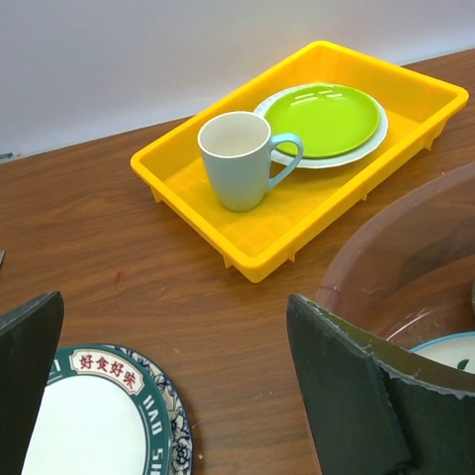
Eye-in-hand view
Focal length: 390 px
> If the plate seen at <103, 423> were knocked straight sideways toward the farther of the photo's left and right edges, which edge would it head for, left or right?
right
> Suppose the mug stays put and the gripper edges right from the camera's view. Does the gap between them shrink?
yes
